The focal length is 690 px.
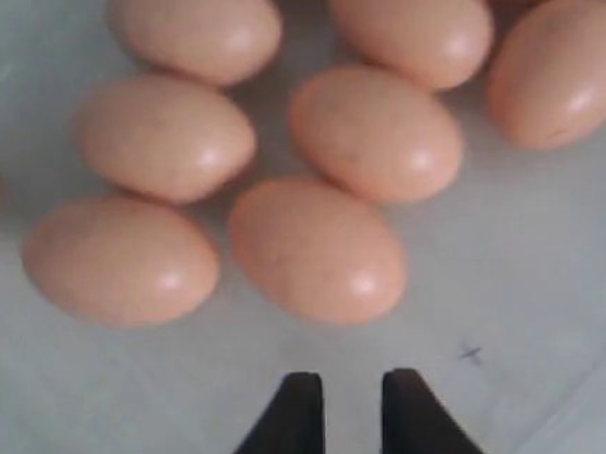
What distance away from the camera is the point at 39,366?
244mm

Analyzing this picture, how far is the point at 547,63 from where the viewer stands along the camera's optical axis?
0.211 meters

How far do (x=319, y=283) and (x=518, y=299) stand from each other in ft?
0.275

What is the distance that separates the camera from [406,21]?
0.699ft

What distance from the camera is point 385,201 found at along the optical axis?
0.213 m

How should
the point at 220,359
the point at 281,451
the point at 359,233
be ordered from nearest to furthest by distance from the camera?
1. the point at 281,451
2. the point at 359,233
3. the point at 220,359

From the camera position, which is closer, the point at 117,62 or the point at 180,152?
the point at 180,152

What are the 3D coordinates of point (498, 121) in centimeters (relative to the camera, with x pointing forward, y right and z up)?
(22.3, 6.4, 3.5)

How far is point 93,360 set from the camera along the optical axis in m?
0.244

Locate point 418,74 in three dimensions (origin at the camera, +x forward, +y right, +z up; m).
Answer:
(0.217, 0.037, 0.048)

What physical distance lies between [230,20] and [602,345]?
167mm

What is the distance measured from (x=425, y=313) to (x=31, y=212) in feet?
0.474

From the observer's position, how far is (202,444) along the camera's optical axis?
23.8 centimetres

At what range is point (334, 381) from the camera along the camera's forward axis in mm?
239

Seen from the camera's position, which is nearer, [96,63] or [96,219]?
[96,219]

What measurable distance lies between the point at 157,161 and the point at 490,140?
12.1 cm

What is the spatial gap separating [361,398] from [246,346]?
44 millimetres

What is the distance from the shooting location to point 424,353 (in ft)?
0.786

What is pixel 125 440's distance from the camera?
239mm

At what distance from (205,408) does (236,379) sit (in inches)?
0.56

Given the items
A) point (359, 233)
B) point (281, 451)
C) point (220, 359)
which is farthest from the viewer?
point (220, 359)

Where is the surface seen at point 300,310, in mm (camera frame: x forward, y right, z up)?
(204, -1, -25)
